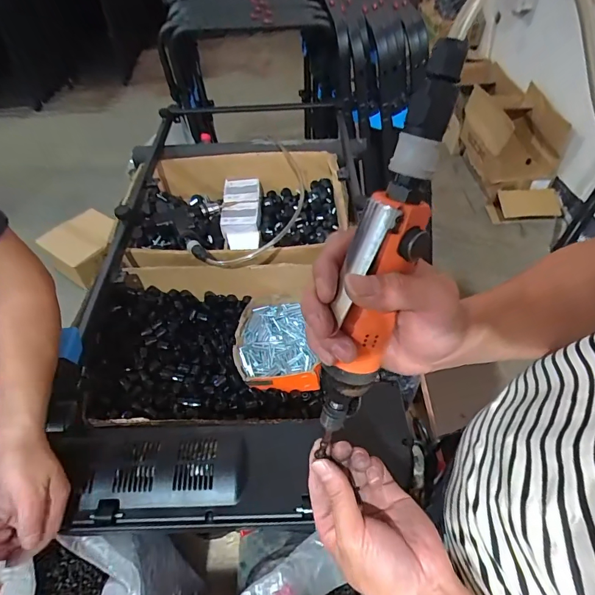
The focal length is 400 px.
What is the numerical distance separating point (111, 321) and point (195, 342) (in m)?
0.16

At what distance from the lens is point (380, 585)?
285 millimetres

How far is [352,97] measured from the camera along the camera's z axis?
1.21 m

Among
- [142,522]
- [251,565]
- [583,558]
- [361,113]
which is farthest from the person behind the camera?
[361,113]

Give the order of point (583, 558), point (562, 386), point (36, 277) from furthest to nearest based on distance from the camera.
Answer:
point (36, 277) > point (562, 386) > point (583, 558)

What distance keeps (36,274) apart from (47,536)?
320 mm

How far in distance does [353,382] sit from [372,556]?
0.13m

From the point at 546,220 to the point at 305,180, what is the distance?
6.187 feet

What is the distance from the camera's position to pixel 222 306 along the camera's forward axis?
824mm

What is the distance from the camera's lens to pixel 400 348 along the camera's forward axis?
0.908ft

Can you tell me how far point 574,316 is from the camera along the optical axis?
12.53 inches

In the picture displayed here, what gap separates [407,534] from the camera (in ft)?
1.04

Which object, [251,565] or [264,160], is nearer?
[251,565]

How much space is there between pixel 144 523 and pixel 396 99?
4.118 feet

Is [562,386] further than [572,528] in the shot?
Yes

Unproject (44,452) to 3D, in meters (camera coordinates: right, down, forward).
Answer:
(-0.269, 0.165, 0.431)

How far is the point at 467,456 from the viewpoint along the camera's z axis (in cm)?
37.5

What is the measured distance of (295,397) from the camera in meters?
0.73

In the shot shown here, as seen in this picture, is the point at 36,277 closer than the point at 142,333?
Yes

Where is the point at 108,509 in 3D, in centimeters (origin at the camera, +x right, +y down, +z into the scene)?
(-21.5, 24.2, 46.1)

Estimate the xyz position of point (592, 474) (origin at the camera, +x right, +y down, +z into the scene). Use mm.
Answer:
(176, 105, 241)

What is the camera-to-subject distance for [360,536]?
0.975 feet

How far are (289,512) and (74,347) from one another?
399 mm
